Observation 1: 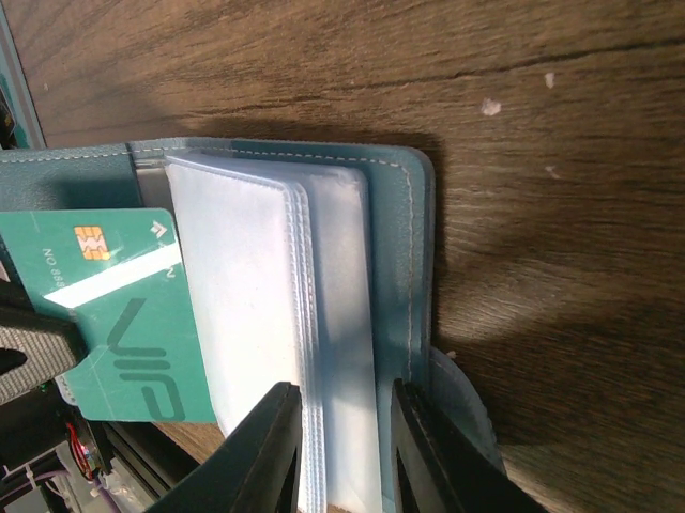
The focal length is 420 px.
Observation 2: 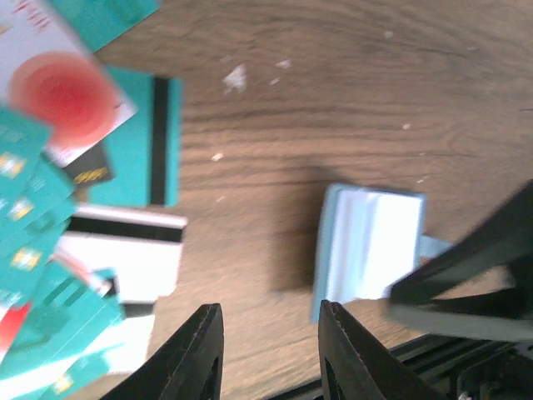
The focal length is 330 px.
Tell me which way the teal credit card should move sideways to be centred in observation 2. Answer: right
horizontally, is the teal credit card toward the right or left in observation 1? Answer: left
